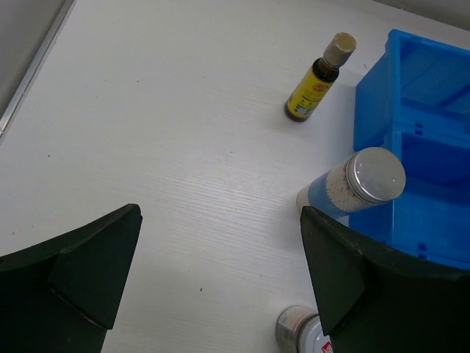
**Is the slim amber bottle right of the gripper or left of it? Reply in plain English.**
The answer is right.

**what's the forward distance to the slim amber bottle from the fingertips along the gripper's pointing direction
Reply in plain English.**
Still 0.249 m.

